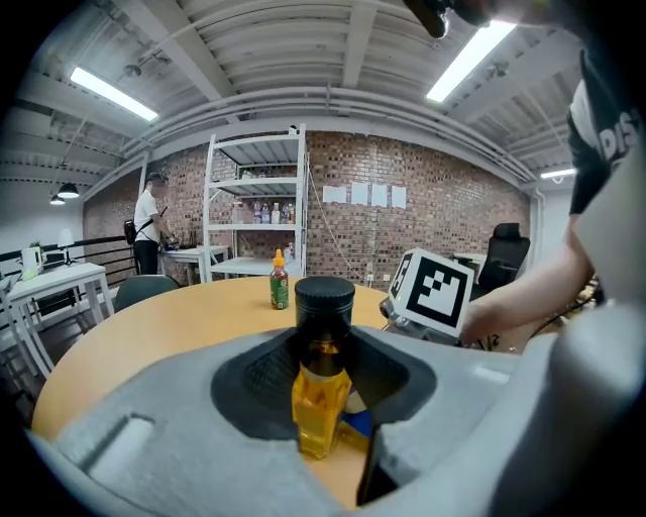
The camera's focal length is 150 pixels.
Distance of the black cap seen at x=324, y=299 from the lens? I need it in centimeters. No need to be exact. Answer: ~8 centimeters
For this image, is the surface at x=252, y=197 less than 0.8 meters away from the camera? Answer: no
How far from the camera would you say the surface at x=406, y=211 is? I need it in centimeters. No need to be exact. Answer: ~194 centimeters
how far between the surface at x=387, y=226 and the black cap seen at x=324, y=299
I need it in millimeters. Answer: ~2122 millimeters
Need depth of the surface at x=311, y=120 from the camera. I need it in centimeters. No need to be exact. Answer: ~172 centimeters
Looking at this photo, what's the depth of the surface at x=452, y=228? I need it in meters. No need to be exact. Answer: ~1.99 meters
